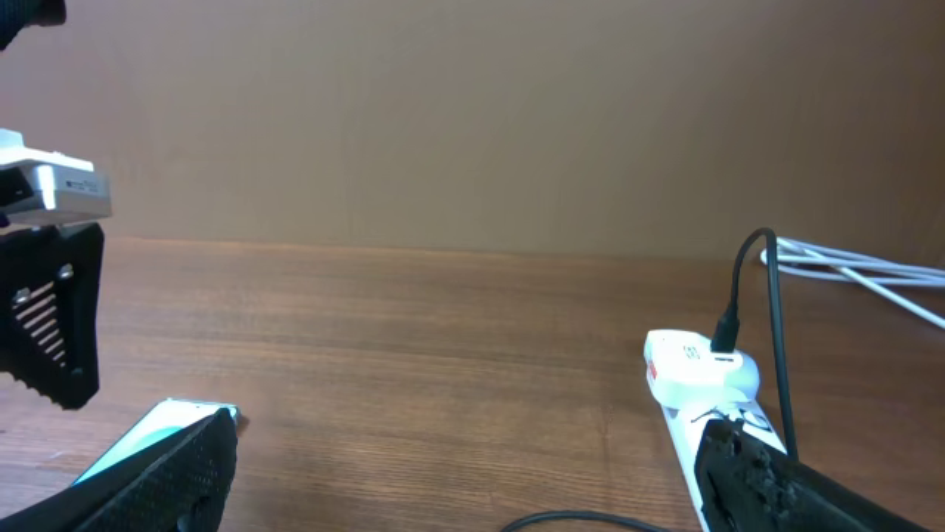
find the forward offset of the phone from the fingertips along the gripper's axis
Answer: The phone is 0.201 m ahead.
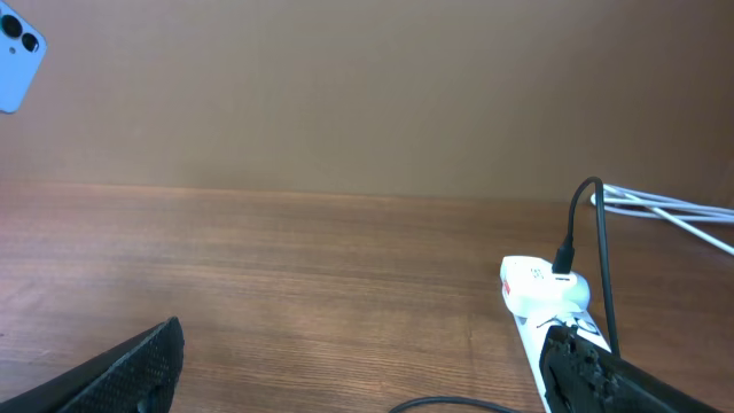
find the forward offset of the phone from the fingertips along the gripper's axis
Answer: The phone is 0.179 m ahead.
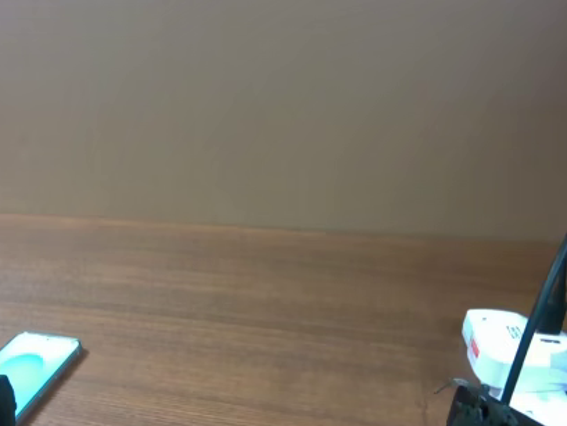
find the forward offset of the phone from the fingertips along the gripper's axis
Answer: The phone is 0.234 m ahead.
